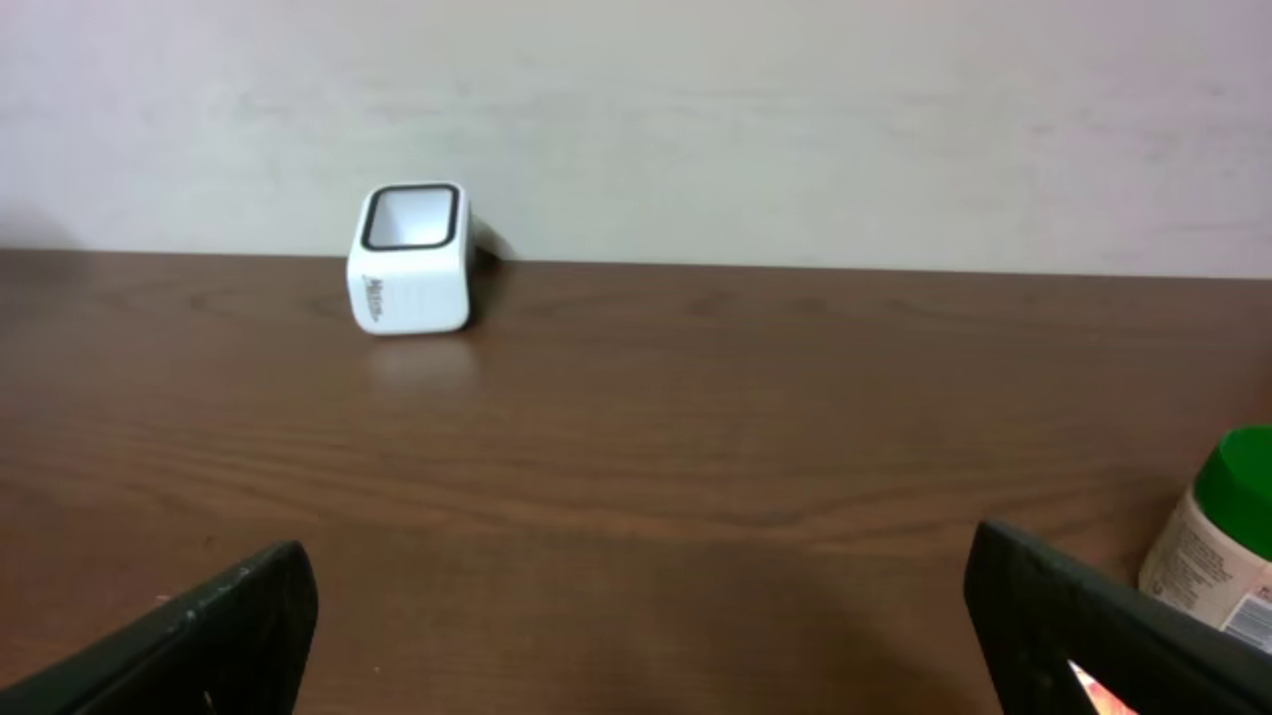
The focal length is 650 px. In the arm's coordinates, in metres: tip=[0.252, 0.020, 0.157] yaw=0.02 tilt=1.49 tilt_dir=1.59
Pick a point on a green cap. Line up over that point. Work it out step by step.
Green cap: at (1235, 479)
Spot straight below the gripper: below the picture
Offset right in the picture ~ 0.227 m
Offset up in the picture ~ 0.123 m
Picture right, in the arm's axes = (cos(yaw), sin(yaw)) = (cos(0.02), sin(0.02)) = (1.000, 0.020)
Picture up, in the arm's axes = (-sin(yaw), cos(yaw)) = (-0.020, 1.000)
Move = offset right * picture right + offset up * picture up = 0.227 * (1.000, 0.020) + 0.123 * (-0.020, 1.000) = (0.225, 0.128) m
Goal = tip + move = (0.252, 0.020) + (0.225, 0.128) = (0.477, 0.148) m
Length of the move = sqrt(0.225**2 + 0.128**2) = 0.259 m
Lined up before the move (within 0.02 m)? 0.259 >= 0.02, so no
